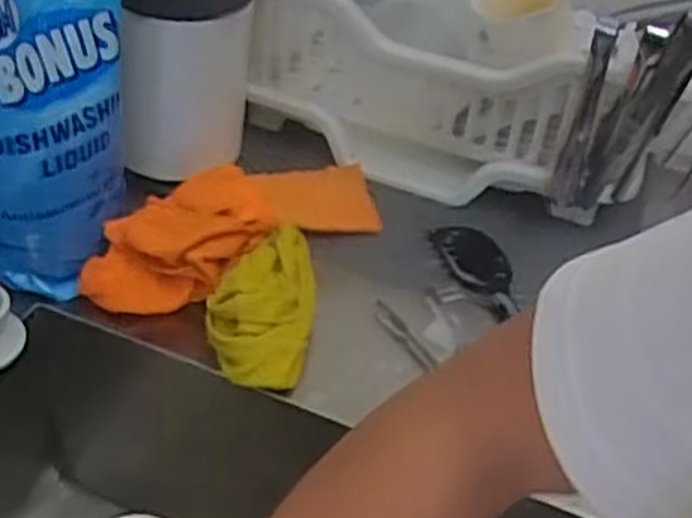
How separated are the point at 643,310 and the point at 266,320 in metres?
0.350

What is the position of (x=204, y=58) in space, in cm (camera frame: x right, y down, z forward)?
(-10.9, -15.4, 68.5)

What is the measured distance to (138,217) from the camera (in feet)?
2.022

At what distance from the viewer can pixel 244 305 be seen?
0.595 metres

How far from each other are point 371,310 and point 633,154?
0.811 ft

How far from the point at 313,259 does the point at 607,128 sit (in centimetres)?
25.9

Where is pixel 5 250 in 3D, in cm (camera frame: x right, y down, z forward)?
(-23.1, -0.6, 60.4)

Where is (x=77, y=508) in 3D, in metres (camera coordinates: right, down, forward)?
(-0.219, 0.204, 0.729)

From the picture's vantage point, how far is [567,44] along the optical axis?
769 mm

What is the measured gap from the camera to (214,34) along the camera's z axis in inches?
25.88

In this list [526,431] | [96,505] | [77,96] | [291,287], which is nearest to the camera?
[526,431]

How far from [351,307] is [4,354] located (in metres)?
0.244

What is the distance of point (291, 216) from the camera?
0.718m

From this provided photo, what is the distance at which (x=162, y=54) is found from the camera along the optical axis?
0.673m

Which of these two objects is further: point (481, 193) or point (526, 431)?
point (481, 193)

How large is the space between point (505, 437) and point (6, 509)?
53.2cm

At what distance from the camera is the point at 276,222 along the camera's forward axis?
2.301ft

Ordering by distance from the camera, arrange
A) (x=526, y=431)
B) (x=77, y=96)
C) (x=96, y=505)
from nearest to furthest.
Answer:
(x=526, y=431), (x=77, y=96), (x=96, y=505)

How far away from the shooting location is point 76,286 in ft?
2.096

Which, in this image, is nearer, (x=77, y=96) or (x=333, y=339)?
(x=77, y=96)

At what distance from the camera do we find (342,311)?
26.11 inches

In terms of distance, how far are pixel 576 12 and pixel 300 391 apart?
44.4cm

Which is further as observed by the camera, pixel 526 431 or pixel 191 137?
pixel 191 137
